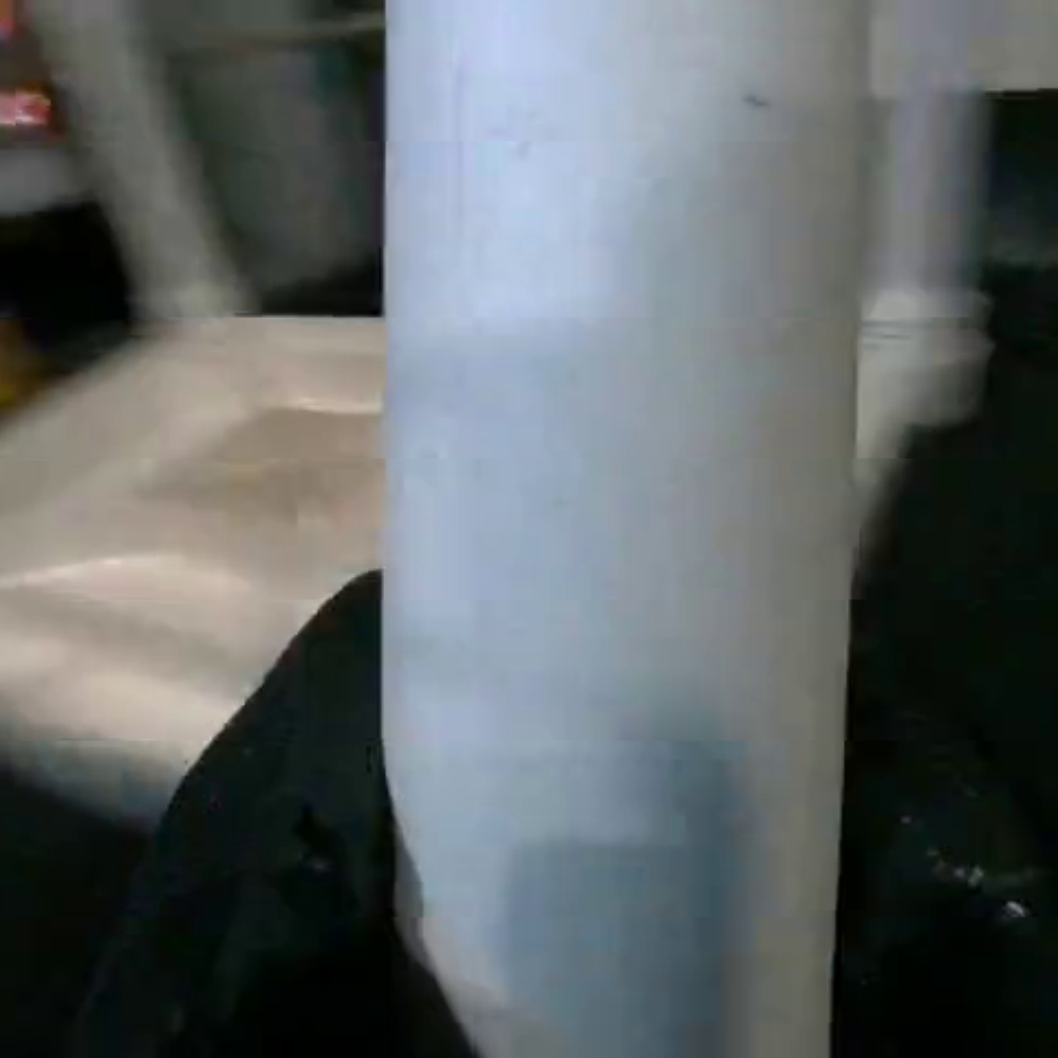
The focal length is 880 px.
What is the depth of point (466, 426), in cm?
6.7
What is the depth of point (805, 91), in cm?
6.3
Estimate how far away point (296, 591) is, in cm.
40.0
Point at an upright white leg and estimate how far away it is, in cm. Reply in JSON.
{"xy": [607, 527], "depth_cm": 6.4}
